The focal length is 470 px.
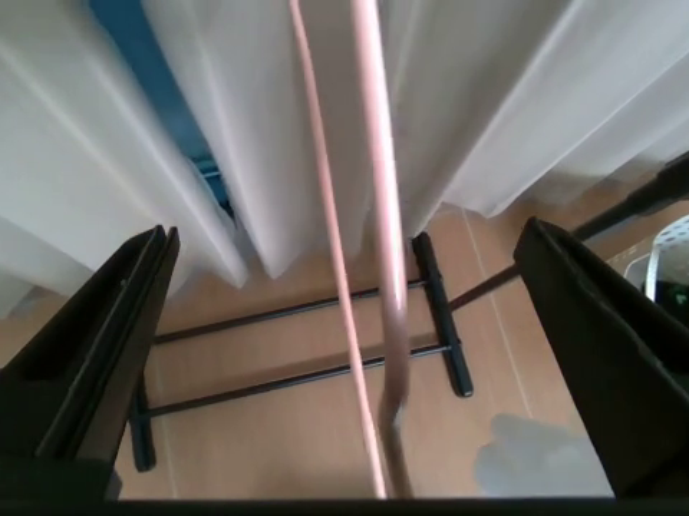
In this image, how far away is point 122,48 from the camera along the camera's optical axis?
1.285 feet

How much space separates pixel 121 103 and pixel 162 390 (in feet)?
2.681

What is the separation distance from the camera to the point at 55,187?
554 mm

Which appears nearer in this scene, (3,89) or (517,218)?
(3,89)

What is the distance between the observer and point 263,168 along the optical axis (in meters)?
0.616

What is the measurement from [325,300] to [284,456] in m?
0.367

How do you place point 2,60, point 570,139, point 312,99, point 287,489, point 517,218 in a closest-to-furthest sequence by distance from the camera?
1. point 2,60
2. point 312,99
3. point 570,139
4. point 287,489
5. point 517,218

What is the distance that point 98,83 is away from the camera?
390mm

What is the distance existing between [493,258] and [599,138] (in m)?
0.375

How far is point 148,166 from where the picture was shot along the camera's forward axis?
555 millimetres

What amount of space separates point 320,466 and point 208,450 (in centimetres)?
25.4

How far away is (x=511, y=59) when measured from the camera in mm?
545

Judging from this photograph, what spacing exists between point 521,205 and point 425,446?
650mm

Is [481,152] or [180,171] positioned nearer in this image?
[180,171]

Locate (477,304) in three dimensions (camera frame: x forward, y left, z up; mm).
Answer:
(1170, -320, -112)

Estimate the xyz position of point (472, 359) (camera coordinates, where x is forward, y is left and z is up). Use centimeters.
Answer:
(113.2, -30.0, -23.8)

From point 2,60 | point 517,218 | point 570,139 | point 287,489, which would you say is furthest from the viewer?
point 517,218

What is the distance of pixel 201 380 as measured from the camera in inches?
42.25

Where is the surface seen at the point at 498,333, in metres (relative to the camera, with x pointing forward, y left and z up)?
(1.154, -0.367, -0.180)

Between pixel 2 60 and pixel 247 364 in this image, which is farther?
pixel 247 364

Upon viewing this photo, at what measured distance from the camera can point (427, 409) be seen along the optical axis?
43.13 inches

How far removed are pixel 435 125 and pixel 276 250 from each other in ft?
1.307

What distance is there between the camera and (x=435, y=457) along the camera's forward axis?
106.7cm
